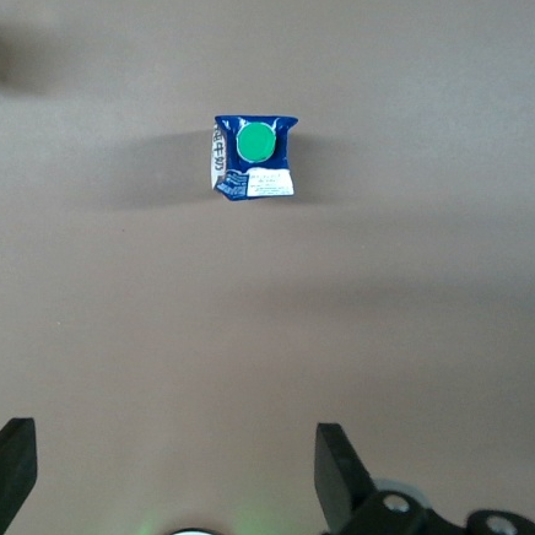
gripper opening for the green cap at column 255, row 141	0.03 meters
